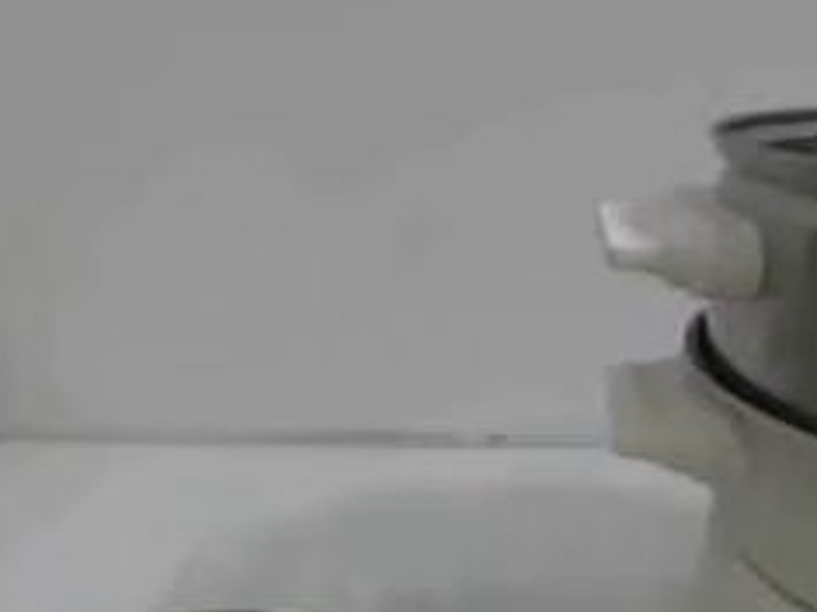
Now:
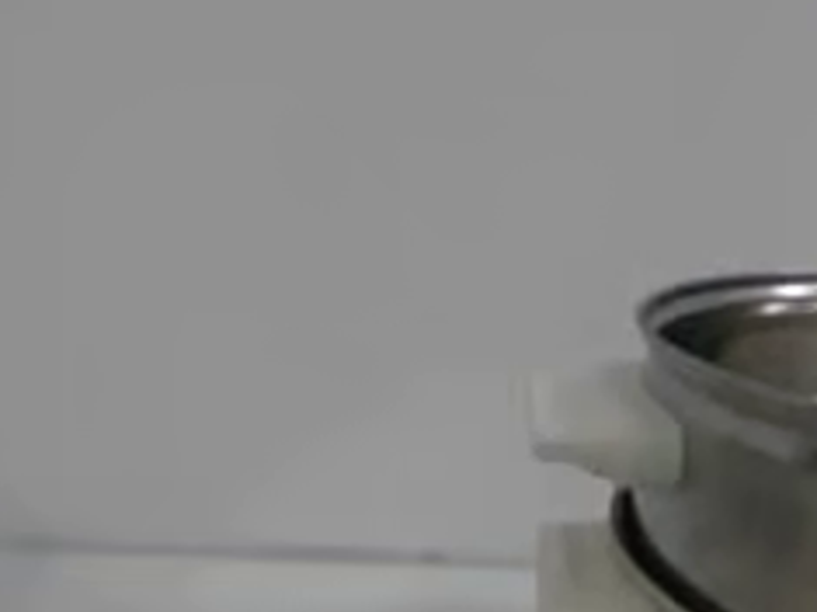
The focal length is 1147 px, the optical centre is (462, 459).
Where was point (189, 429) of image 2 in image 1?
[249, 315]
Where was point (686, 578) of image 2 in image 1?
[768, 391]
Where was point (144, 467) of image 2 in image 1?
[205, 355]
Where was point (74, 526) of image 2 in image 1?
[138, 417]
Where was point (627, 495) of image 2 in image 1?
[702, 327]
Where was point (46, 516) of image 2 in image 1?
[111, 407]
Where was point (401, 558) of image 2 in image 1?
[464, 442]
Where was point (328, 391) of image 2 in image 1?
[387, 272]
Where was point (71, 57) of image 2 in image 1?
out of view
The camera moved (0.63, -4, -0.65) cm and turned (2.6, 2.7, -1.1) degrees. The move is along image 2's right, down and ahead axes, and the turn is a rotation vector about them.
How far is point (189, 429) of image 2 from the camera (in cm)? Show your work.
Match in image 1: (249, 315)
Lens distortion: small
Without the rotation = (249, 315) rotated by (-2.6, -2.7, 1.1) degrees = (196, 362)
Parallax in y = 362 - 429 = -67 px
Pixels from centre = 362 - 459 = -97 px
Depth = (focal length * move down - pixels from centre * move ahead) / parallax = (1147 * (-4) - (-97) * (-0.65)) / (-67) = (-4588 - 63.05) / (-67) = -4651.05 / (-67) = 69.4 cm
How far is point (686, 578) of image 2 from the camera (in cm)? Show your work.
Match in image 1: (768, 391)
Lens distortion: small
Without the rotation = (768, 391) rotated by (-2.6, -2.7, 1.1) degrees = (711, 449)
Parallax in y = 449 - 578 = -129 px
Pixels from centre = 449 - 459 = -10 px
Depth = (focal length * move down - pixels from centre * move ahead) / parallax = (1147 * (-4) - (-10) * (-0.65)) / (-129) = (-4588 - 6.5) / (-129) = -4594.5 / (-129) = 35.6 cm
